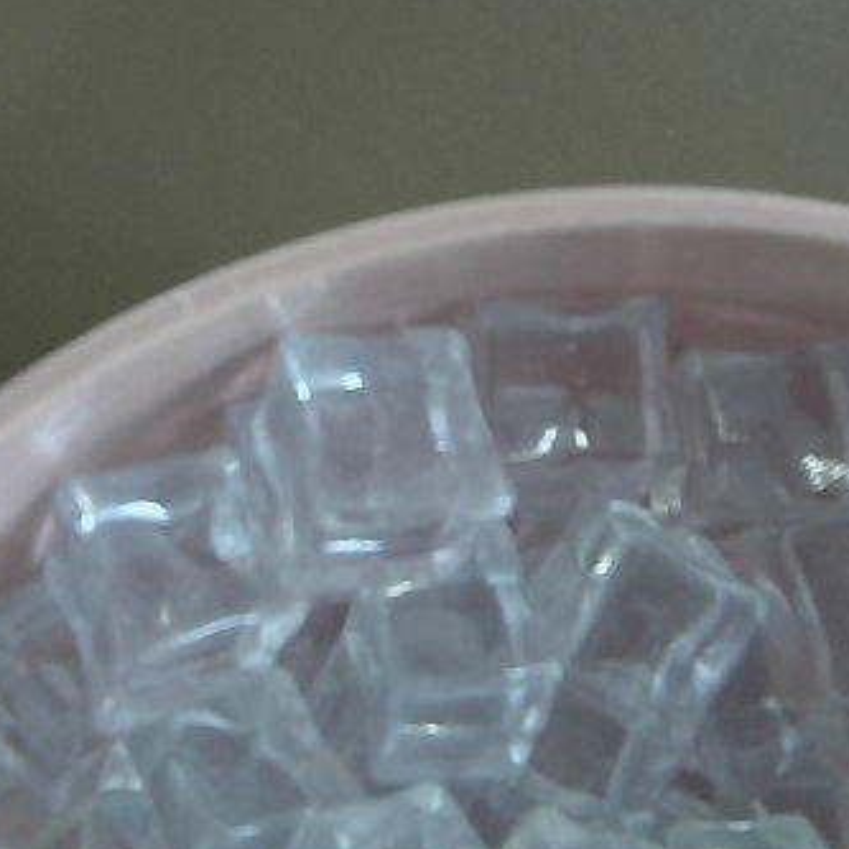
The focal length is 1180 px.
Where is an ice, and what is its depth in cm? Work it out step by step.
Location: (166, 600)
Endpoints: (114, 471), (204, 677)
Size in the image = √((204 - 114)² + (677 - 471)²) = 225 px
True size ≈ 2.6 cm
Depth = focal length × true size / size in the image = 1180 × 2.6 / 225 = 13.6 cm
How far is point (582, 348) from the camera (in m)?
0.140
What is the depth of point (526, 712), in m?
0.141
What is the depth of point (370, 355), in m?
0.132
